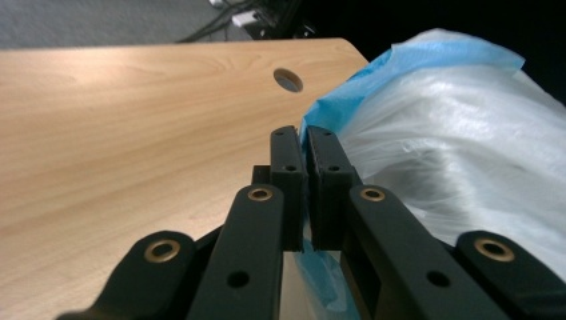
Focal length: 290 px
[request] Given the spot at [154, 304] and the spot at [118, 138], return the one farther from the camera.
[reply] The spot at [118, 138]
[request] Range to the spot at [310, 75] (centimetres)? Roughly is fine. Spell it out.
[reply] Forty-six centimetres
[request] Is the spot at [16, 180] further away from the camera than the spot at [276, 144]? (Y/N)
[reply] Y
